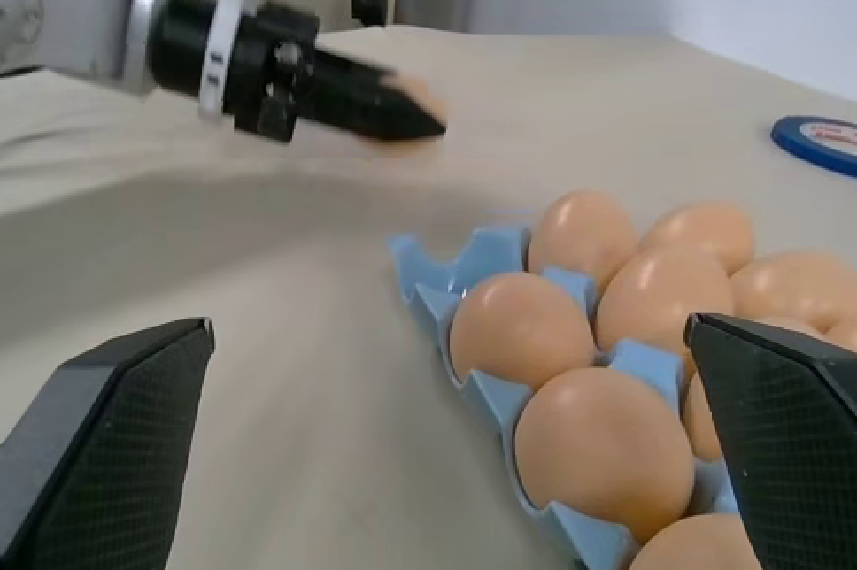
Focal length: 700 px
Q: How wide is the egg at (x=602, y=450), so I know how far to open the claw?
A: 4.3 centimetres
